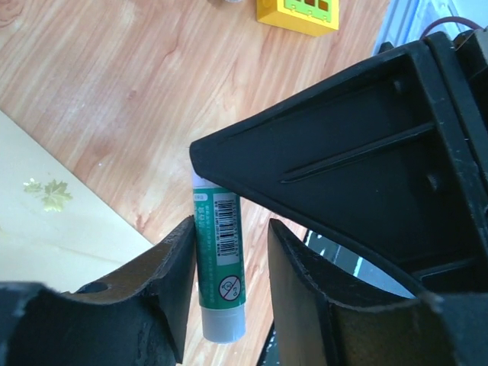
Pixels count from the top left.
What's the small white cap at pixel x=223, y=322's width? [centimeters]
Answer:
1.7 centimeters wide.
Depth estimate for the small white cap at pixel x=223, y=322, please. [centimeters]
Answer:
Around 12.8 centimeters.
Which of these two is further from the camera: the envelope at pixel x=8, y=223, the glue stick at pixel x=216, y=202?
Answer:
the envelope
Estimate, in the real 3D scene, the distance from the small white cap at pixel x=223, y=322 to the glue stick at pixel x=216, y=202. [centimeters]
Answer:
Straight line: 4.7 centimeters.
